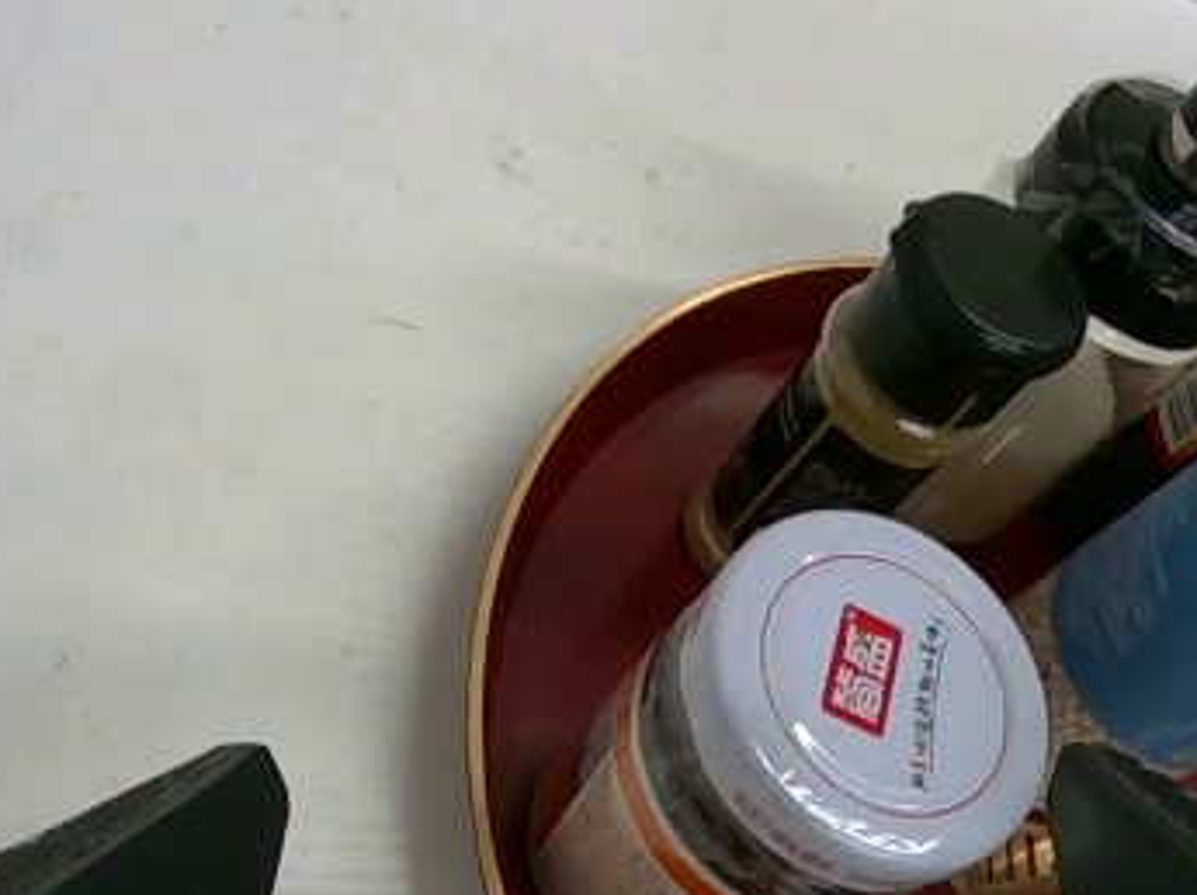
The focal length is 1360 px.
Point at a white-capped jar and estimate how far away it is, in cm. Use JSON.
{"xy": [824, 737], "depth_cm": 20.1}
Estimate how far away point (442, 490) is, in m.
0.31
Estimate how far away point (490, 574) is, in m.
0.27
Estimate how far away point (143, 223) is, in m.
0.31
